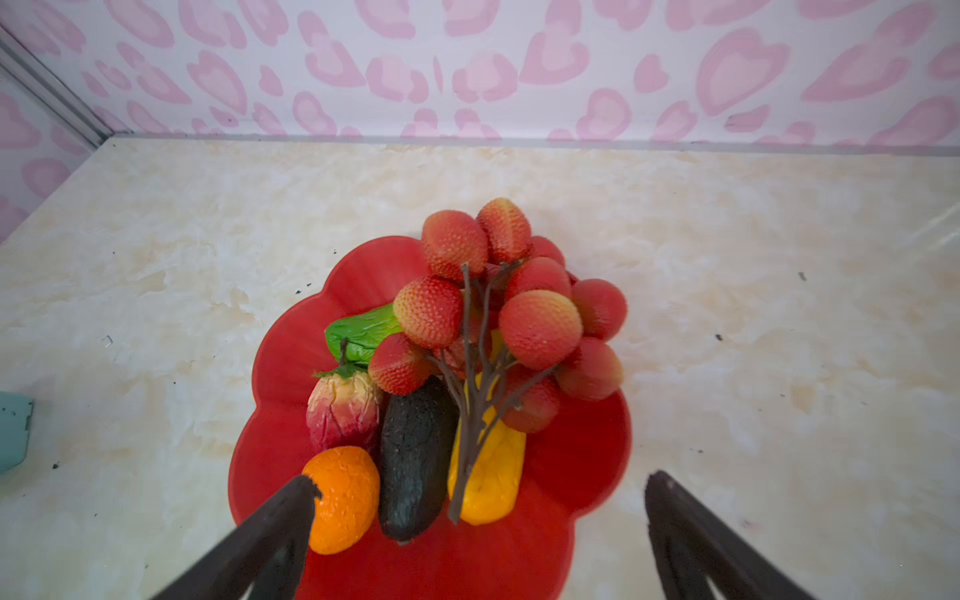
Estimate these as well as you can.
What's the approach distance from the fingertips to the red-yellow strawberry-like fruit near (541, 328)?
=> ~75 mm
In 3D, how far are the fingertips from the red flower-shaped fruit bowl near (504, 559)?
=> ~125 mm
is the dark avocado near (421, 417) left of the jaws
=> yes
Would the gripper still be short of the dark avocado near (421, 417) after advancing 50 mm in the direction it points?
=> yes
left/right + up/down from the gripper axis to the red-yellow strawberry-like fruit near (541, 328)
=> 33 mm right, 4 mm up
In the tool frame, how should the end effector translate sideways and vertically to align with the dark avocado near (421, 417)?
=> 33 mm left, 71 mm down
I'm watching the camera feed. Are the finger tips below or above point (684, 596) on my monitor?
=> above
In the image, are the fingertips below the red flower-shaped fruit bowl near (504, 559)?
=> no
